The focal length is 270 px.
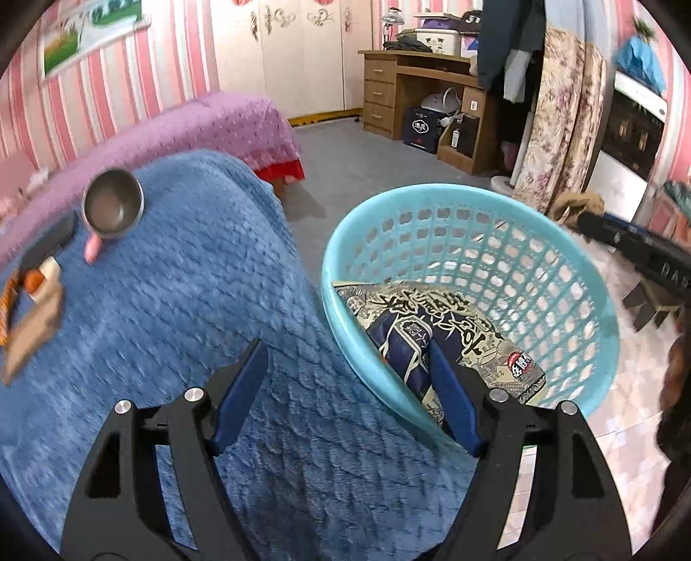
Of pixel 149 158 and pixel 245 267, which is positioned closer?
pixel 245 267

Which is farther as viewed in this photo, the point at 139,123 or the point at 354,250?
the point at 139,123

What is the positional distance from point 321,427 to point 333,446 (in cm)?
1.0

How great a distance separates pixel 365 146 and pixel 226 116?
1.168 metres

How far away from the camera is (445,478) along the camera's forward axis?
94mm

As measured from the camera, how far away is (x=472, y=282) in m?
0.316

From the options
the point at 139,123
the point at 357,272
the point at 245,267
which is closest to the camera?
the point at 245,267

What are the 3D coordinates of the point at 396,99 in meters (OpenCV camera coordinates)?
(0.375, -1.280, 1.628)

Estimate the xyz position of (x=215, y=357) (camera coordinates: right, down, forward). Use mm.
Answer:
(-70, 44, 127)

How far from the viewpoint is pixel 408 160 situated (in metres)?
1.560

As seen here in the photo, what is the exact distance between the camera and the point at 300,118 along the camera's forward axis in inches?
86.18

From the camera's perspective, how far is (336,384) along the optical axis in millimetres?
125

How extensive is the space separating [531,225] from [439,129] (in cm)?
166.5

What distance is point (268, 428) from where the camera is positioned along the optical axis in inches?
4.11

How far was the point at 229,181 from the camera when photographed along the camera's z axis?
12.36 inches

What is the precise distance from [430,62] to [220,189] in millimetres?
1810

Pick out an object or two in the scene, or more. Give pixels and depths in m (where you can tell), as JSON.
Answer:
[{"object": "printed snack bag", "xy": [458, 332], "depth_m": 0.127}, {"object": "light blue plastic basket", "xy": [432, 196], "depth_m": 0.256}, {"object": "orange peel", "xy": [33, 281]}, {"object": "steel bowl", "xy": [113, 209]}, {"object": "blue blanket", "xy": [173, 302], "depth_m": 0.154}]

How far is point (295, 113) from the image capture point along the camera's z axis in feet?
7.038
